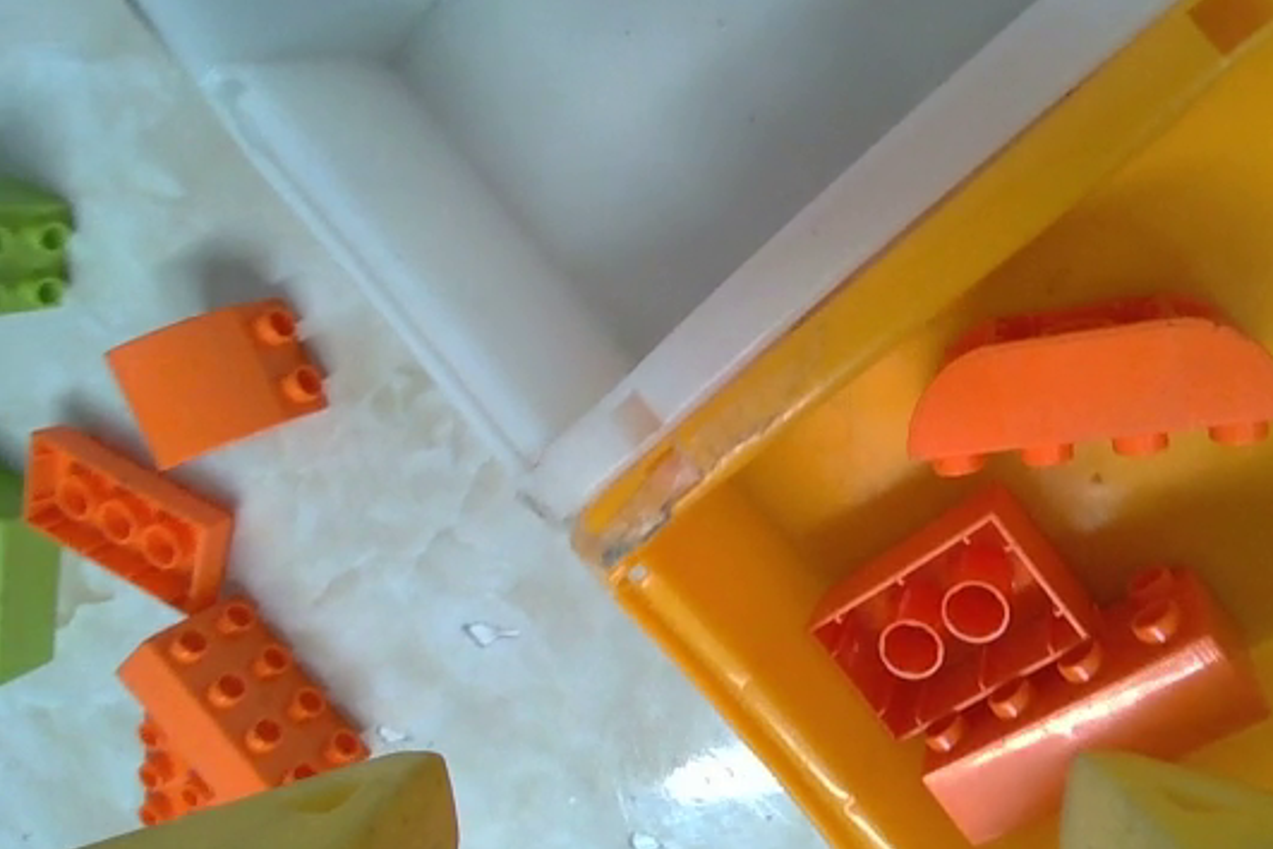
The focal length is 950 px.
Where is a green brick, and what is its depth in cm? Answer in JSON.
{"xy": [29, 221], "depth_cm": 25.0}
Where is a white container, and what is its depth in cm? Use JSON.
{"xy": [600, 109], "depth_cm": 20.6}
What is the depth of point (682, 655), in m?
0.187
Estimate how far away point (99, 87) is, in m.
0.246
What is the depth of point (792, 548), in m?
0.217
